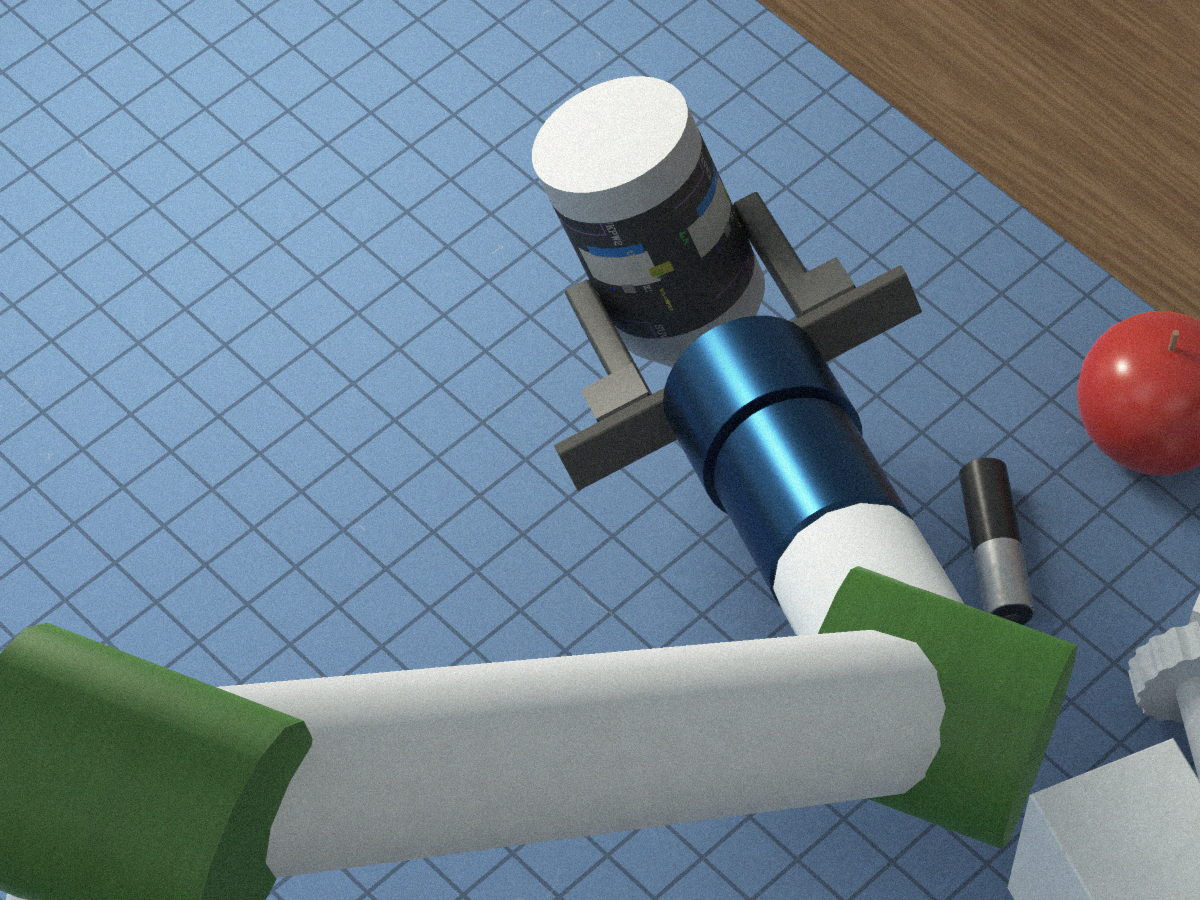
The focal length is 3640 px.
What's the z-distance of the spot at pixel (1087,804) from the camera, in feet? Answer: 4.0
If I'm looking through this camera, how far away is the bottle at (648,215), in feet? Answer: 4.1
Distance from camera to the battery at (996,540) minus distance to the spot at pixel (828,653): what is it, in feet? Answer: 0.9
Compute the norm of the vector from the bottle at (648,215) to the battery at (996,540). (in feet) Answer: 0.6
What distance separates the spot at pixel (1178,850) from the camera, in feet? Answer: 4.0
What's the depth of the spot at pixel (597,318) in this frame, in feet? Answer: 4.2
